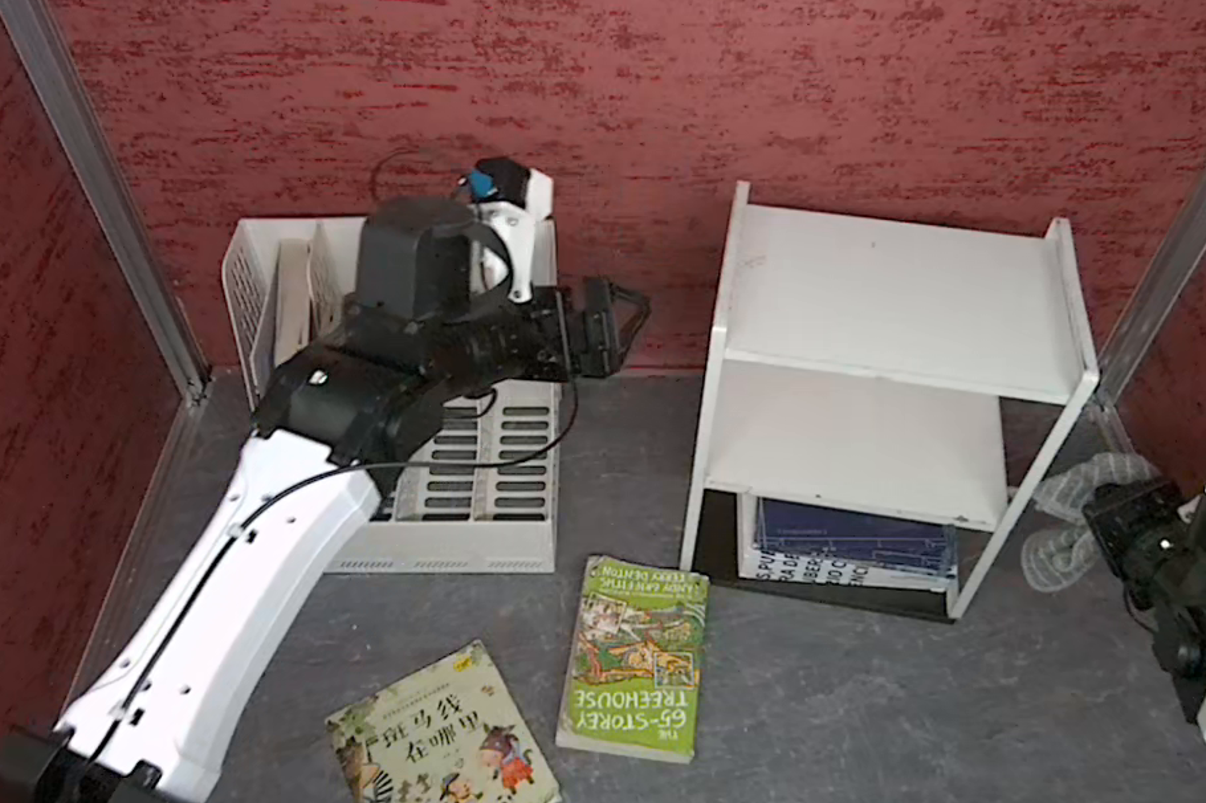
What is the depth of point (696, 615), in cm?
98.1
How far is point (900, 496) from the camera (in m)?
0.90
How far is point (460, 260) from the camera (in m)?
0.54
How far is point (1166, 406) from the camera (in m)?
1.16
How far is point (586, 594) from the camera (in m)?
0.99
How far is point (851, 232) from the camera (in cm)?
88.6
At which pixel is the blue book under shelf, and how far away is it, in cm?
(799, 539), 97.6 cm
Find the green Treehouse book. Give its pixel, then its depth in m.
(635, 680), 0.934 m
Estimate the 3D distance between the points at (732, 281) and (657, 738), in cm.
42.5
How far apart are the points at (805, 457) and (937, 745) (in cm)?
30.6
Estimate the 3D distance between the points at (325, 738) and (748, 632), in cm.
43.4
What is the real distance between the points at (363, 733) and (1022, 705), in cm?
65.0
